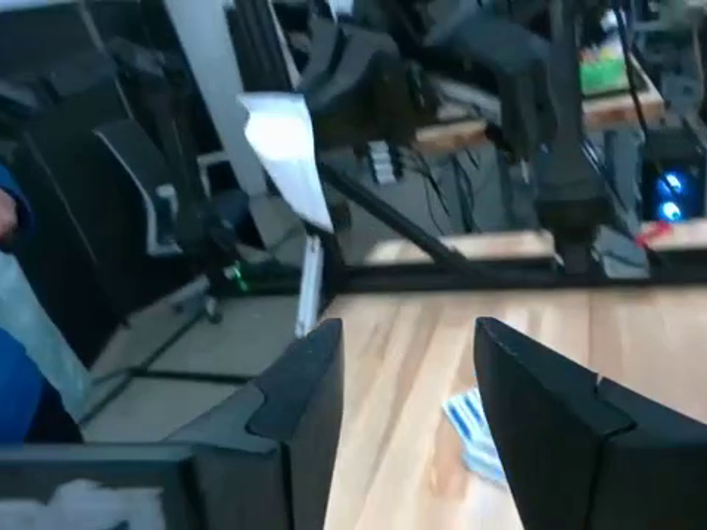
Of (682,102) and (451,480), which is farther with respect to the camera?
(682,102)

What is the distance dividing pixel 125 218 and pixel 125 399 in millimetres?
1218

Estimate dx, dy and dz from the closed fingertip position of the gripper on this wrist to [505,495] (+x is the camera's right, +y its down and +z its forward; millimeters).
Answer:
(112, 174, 283)

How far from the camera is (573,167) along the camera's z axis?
54.1 centimetres

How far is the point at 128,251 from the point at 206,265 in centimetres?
245.6

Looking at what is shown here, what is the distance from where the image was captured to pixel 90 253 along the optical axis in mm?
2816

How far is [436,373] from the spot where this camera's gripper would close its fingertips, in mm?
463

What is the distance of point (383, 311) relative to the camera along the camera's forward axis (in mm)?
711

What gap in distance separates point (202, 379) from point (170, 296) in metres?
1.10

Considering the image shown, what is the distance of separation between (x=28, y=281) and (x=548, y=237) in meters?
2.48

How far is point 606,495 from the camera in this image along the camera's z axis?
0.06 m

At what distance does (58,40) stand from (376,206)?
2596 millimetres

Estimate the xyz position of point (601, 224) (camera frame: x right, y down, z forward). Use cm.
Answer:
(30.4, -5.0, 57.0)

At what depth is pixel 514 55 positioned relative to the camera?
0.644 ft

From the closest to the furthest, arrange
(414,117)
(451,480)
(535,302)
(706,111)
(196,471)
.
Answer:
1. (196,471)
2. (414,117)
3. (451,480)
4. (535,302)
5. (706,111)

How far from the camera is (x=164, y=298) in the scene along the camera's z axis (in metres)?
3.29

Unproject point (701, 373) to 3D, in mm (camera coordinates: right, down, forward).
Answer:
(337, 105, 444)

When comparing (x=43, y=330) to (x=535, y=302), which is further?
(x=43, y=330)

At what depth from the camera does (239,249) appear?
3.019ft

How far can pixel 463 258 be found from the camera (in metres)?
0.70

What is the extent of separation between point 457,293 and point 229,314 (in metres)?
2.37

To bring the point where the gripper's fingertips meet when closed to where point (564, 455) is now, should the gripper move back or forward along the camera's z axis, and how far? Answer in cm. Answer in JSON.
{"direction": "back", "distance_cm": 3.8}

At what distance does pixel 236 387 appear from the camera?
2.17m

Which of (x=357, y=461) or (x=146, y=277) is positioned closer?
(x=357, y=461)

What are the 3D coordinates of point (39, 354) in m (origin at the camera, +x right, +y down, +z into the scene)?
(-1.425, 0.404, 2.217)

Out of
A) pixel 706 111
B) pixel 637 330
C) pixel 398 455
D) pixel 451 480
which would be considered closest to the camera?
pixel 451 480

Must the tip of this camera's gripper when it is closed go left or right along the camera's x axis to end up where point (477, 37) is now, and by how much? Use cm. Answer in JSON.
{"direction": "right", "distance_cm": 4.1}
